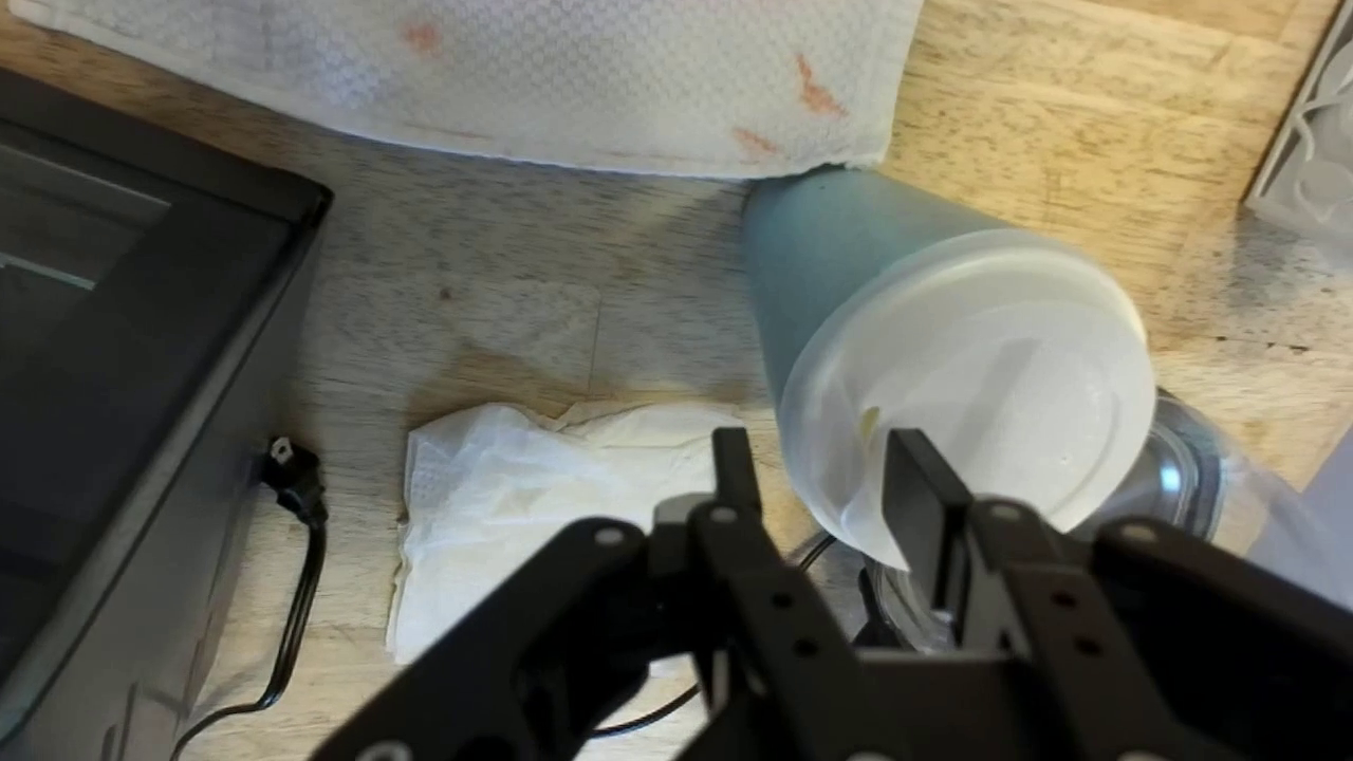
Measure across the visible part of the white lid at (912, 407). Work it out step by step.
Actual size ≈ 8.2 cm
Opposite edges: (782, 439), (1146, 351)
Size in the image = √((1146 - 782)² + (439 - 351)²) = 374 px
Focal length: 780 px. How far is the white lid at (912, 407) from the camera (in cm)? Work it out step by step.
Depth = focal length × actual size / size in the image = 780 × 8.2 / 374 = 17.1 cm
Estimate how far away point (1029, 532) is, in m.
0.12
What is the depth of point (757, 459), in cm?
36.0
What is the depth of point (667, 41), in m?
0.25
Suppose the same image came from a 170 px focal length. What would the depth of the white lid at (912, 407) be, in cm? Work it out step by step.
Depth = focal length × actual size / size in the image = 170 × 8.2 / 374 = 3.7 cm
